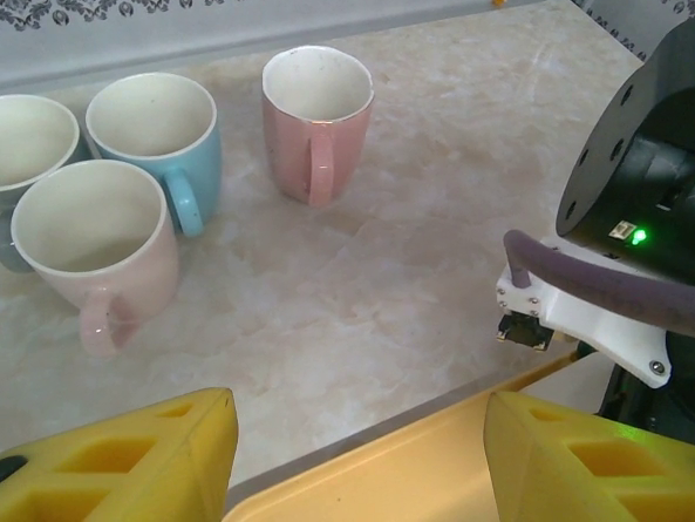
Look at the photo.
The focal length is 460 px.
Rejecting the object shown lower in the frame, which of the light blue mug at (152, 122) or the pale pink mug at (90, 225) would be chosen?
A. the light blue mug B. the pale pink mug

A.

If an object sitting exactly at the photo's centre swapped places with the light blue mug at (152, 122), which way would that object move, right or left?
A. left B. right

A.

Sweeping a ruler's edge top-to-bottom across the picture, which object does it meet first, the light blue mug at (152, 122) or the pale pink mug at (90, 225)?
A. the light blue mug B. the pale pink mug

A.

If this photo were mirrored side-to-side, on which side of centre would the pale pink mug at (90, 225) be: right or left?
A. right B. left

A.

